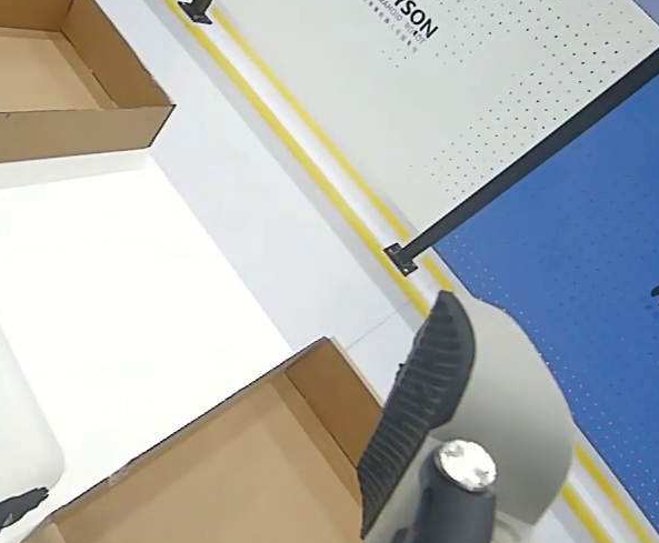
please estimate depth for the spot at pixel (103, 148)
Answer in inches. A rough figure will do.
20 inches
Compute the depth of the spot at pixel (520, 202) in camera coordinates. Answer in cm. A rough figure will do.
187 centimetres
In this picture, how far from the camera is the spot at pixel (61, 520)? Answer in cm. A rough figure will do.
30 centimetres
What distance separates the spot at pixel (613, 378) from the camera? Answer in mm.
1862 millimetres
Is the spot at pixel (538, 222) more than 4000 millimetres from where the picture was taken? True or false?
false
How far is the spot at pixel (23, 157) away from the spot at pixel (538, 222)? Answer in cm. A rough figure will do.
168 centimetres
